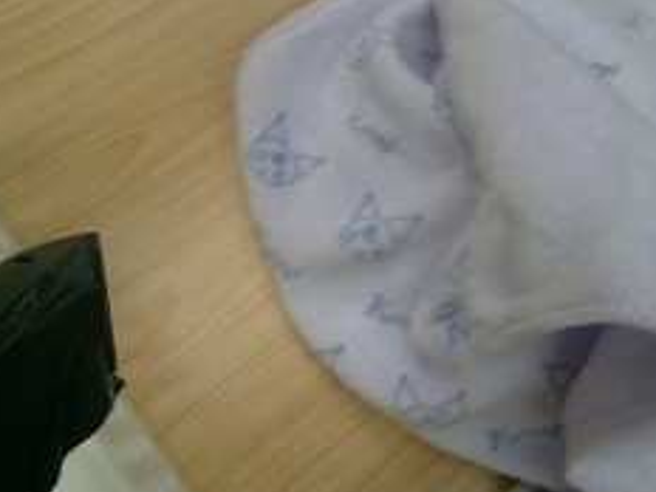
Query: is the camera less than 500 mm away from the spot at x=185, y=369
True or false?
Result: true
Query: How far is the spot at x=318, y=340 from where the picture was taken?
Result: Approximately 232 mm.
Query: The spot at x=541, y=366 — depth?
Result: About 209 mm.
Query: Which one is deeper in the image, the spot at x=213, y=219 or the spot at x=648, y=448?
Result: The spot at x=213, y=219 is farther.
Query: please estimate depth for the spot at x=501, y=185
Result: Somewhere near 187 mm.
